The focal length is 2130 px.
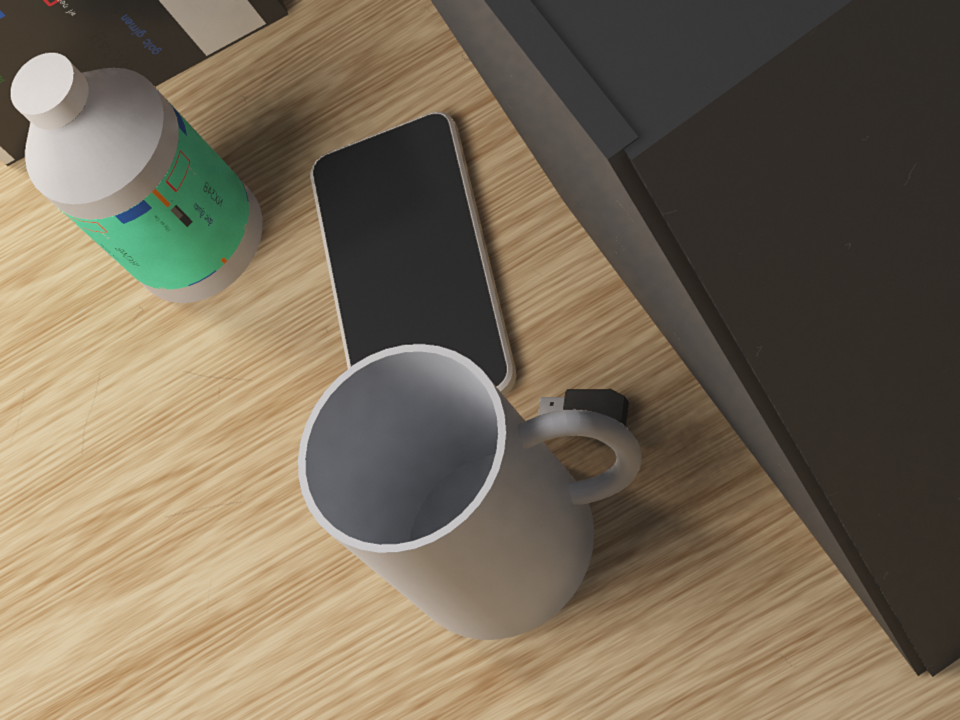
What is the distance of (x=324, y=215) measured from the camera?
99.6 centimetres

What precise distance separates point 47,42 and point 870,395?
545mm

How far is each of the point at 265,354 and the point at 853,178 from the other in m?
0.505

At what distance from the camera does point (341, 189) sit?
39.32 inches

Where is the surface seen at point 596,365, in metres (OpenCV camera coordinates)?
(0.050, 0.002, 0.923)

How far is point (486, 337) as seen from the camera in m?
0.939

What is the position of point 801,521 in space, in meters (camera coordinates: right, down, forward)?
(0.130, 0.065, 0.862)

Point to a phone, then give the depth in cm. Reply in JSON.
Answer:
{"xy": [410, 247], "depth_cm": 97.2}

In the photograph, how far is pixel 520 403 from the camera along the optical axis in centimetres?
92.9

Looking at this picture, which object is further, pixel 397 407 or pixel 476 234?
pixel 476 234

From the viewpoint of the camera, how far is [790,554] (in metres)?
0.858

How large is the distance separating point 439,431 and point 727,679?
0.157 m

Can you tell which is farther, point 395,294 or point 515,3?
point 395,294

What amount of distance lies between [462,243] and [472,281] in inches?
0.82

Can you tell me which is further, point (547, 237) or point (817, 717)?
point (547, 237)

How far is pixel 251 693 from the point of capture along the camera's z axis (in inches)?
36.08

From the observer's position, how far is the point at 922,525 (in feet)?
2.304

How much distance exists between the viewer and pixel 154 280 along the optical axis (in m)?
0.994
